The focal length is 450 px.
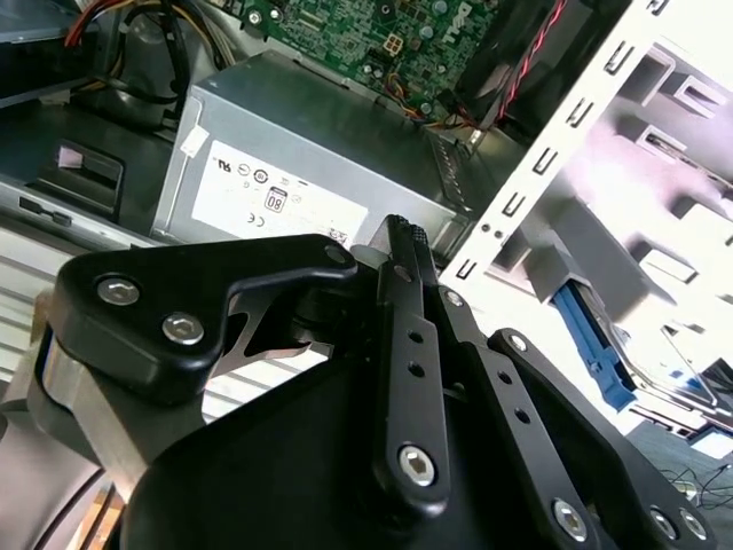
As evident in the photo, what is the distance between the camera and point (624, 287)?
26.9cm

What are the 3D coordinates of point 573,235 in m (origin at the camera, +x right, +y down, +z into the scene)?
(0.161, -0.029, 0.350)

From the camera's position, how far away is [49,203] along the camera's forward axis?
0.21m

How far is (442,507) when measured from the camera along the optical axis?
60mm

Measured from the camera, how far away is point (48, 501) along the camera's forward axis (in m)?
0.37

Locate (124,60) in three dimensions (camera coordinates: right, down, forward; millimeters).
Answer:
(-168, -148, 313)

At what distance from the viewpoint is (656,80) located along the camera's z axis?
0.938ft

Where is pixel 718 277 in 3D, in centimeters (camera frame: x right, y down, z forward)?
(32.3, 0.5, 40.9)

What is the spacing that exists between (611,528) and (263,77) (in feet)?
0.83

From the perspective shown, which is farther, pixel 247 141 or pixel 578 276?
pixel 578 276

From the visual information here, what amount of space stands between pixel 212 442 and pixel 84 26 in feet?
0.99

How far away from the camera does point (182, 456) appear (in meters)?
0.06

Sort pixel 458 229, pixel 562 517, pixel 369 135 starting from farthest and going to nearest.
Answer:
pixel 369 135 → pixel 458 229 → pixel 562 517

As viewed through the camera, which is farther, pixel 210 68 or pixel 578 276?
pixel 578 276

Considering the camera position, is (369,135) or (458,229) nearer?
(458,229)

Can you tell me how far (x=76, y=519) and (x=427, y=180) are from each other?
16.57 inches

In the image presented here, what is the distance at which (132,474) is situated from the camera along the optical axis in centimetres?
6.5

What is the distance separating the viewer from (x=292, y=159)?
205mm

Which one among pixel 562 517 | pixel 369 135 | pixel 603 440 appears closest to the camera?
pixel 562 517

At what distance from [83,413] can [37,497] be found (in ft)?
1.31

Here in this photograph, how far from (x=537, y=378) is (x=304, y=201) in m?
0.14

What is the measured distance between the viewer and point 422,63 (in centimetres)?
30.8

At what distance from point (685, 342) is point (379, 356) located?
0.49 m
